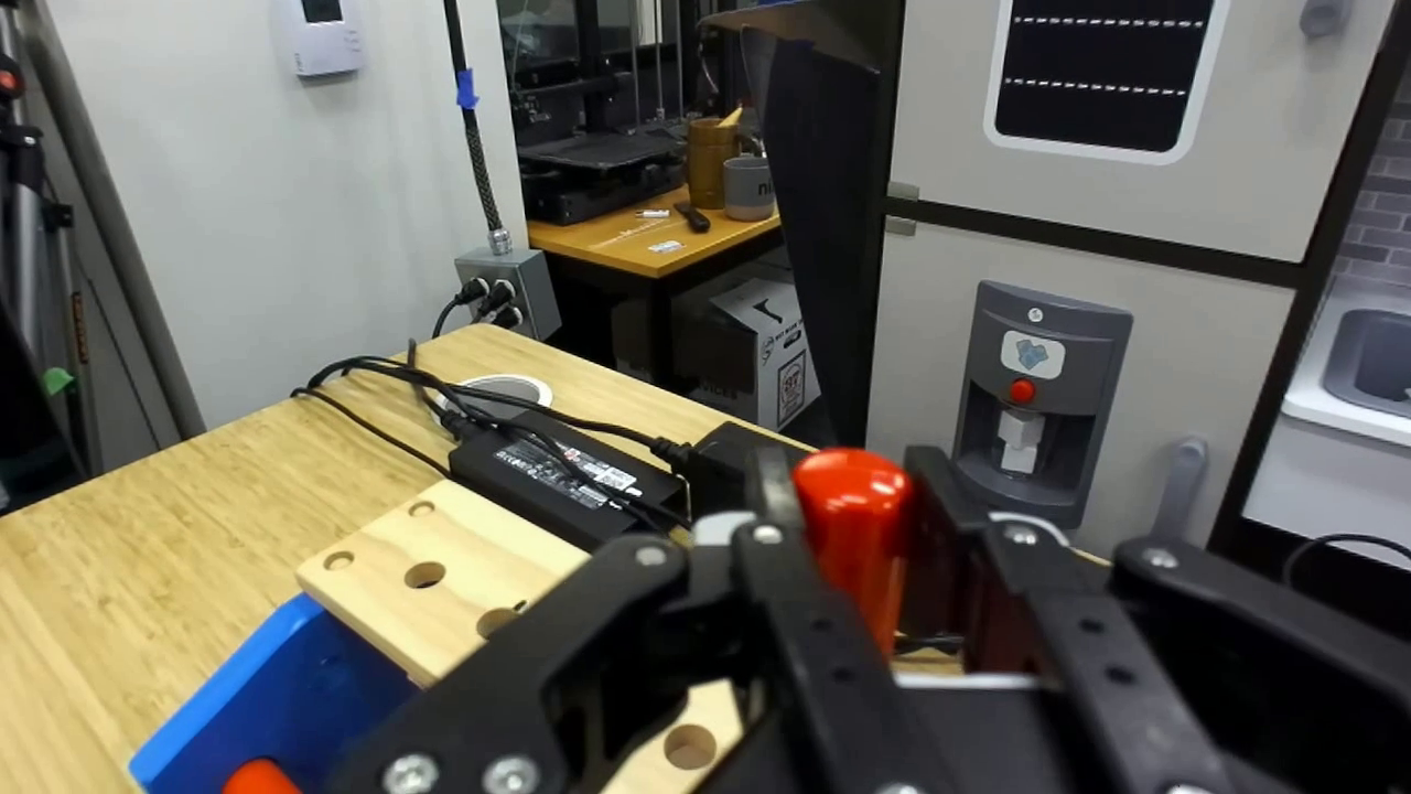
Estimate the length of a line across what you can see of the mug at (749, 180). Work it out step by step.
Actual size ≈ 10.0 cm
Endpoints: (749, 157), (749, 221)
Size in pixels = 221 - 157 = 64 px
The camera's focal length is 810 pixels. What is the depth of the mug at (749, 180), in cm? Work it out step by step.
Depth = focal length × actual size / size in pixels = 810 × 10.0 / 64 = 126.6 cm
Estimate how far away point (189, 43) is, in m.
0.869
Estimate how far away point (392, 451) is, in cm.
57.5
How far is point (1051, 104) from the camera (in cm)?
53.0
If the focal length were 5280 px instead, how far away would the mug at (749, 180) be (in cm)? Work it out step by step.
Depth = focal length × actual size / size in pixels = 5280 × 10.0 / 64 = 825.0 cm
